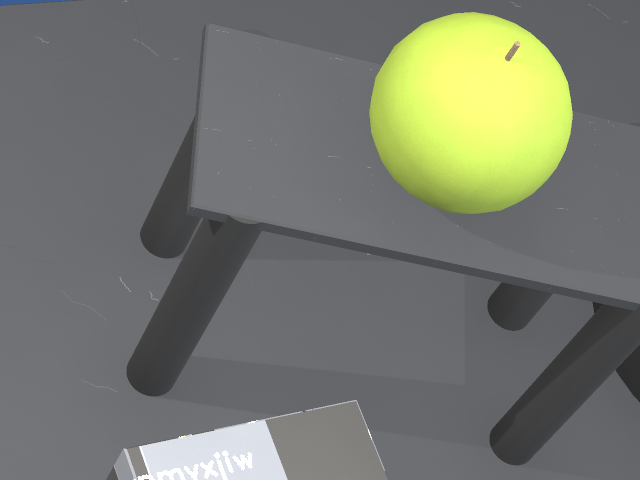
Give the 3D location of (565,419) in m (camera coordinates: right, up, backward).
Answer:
(0.116, -0.085, -0.929)

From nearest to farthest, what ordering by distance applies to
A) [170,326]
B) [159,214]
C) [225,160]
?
1. [225,160]
2. [170,326]
3. [159,214]

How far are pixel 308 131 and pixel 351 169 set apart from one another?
25mm

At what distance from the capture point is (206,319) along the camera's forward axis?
2.840 feet

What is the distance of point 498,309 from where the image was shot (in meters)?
1.003

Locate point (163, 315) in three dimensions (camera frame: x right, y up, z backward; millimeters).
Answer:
(-70, -34, -871)

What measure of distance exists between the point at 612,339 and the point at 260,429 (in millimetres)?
201

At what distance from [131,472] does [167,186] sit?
0.240m

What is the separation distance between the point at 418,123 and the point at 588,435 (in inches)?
10.78

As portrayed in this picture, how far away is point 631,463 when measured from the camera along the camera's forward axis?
991 mm

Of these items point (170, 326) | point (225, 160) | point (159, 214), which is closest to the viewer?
point (225, 160)

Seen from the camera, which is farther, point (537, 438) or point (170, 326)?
point (537, 438)

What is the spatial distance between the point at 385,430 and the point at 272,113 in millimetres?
198

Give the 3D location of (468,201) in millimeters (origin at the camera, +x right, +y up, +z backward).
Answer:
(60, 16, -794)

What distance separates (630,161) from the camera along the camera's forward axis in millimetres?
883

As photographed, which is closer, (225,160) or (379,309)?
(225,160)

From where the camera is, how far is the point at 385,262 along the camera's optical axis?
3.302 ft

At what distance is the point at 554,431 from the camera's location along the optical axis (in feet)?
3.083

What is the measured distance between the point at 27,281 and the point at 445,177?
244 mm

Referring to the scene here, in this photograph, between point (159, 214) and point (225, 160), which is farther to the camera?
point (159, 214)

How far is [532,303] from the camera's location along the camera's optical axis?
987 millimetres

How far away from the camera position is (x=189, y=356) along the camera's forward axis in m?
0.899

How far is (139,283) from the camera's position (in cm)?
95.2
